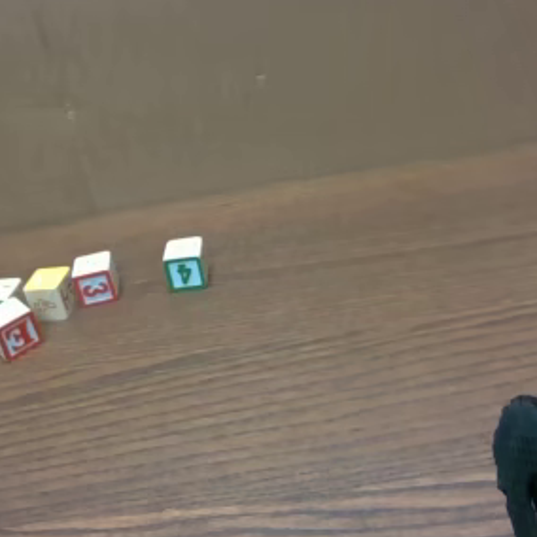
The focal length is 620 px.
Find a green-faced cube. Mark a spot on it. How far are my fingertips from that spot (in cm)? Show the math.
Where the fingertips would meet: pixel (201, 425), depth ≈ 9.5 cm
Green-faced cube: pixel (184, 248), depth ≈ 48.3 cm
Forward = object depth - fingertip depth = 48.3 - 9.5 = 38.8 cm
Right of the fingertips ≈ -1.4 cm
Down from the fingertips ≈ 0.4 cm
Straight-line distance = sqrt(forward^2 + right^2 + down^2) = sqrt(38.8^2 + (-1.4)^2 + 0.4^2) = 38.8 cm
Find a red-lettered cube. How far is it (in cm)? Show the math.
Location: (8, 322)
Edge pixels: (1, 305), (24, 352)
Span in the image = sqrt((24 - 1)^2 + (352 - 305)^2) = 52 px
True span ≈ 3.9 cm
Distance = focal length * true span / span in the image = 620 * 3.9 / 52 = 46.5 cm
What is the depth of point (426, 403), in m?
0.332
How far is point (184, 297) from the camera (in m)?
0.475
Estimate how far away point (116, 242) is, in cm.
58.5
